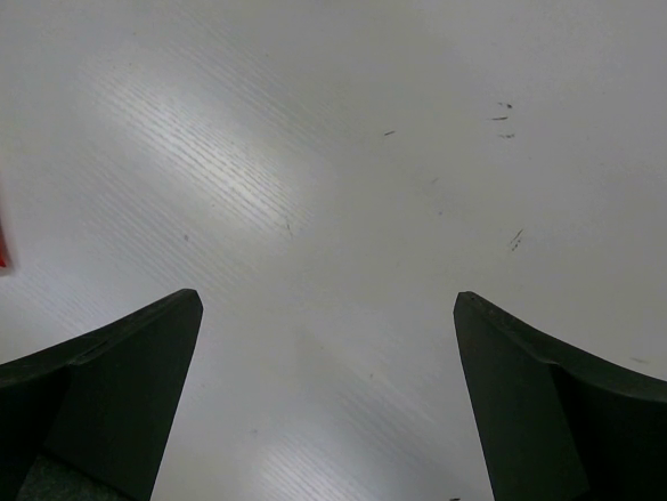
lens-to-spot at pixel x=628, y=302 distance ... 30.5 cm
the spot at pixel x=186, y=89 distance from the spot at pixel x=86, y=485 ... 28.2 cm
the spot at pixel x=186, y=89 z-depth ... 31.5 cm
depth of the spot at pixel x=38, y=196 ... 31.3 cm
